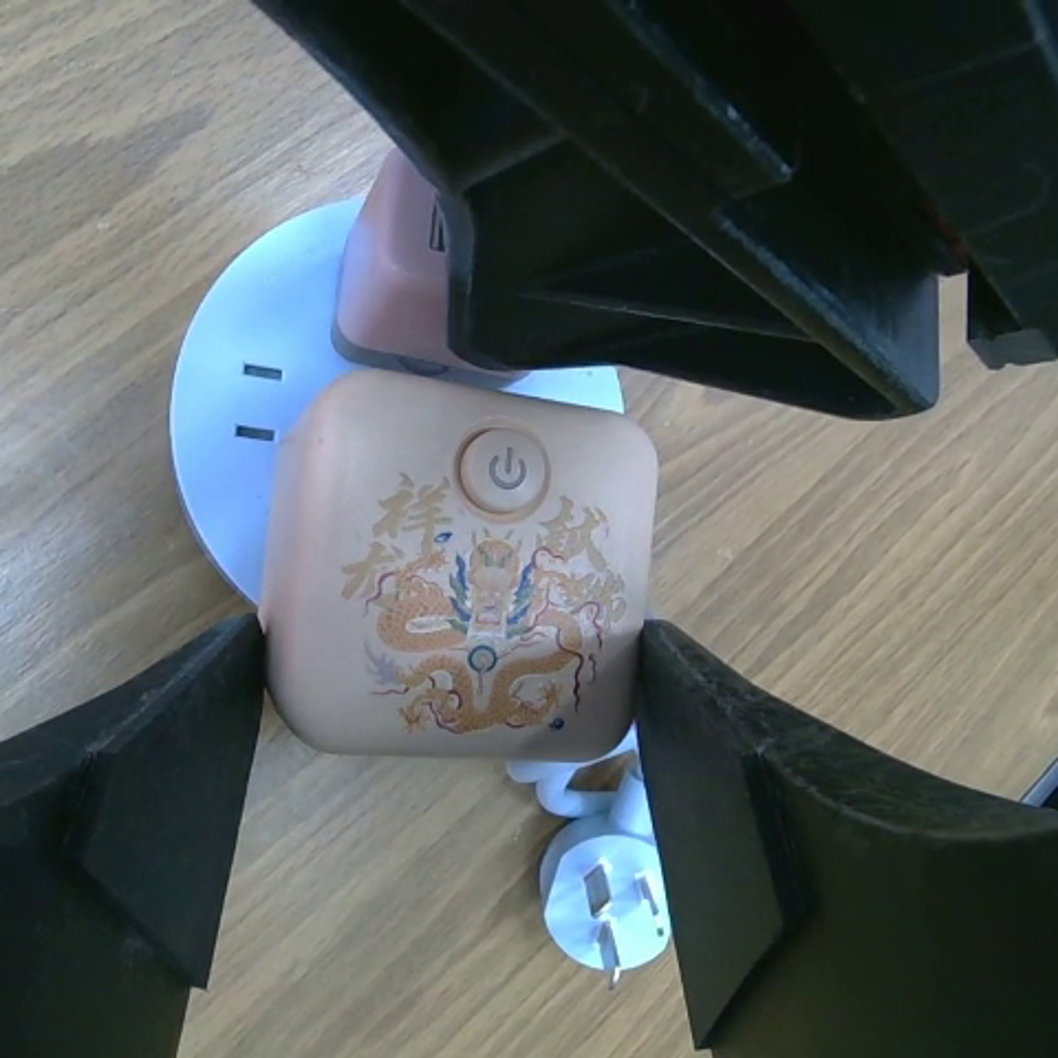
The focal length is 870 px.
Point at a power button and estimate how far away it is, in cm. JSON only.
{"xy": [503, 461], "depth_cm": 12.7}
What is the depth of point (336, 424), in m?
0.12
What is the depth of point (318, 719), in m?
0.12
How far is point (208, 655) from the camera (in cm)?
12.3
